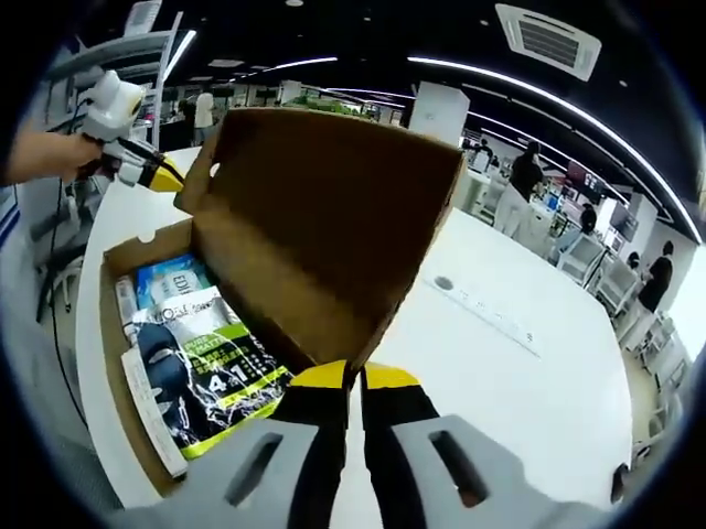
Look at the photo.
Q1. How far from the camera would you say the blue-and-white pack is? No need to be exact. Don't use digits.
A1. nine inches

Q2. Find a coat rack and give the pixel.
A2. no coat rack in view

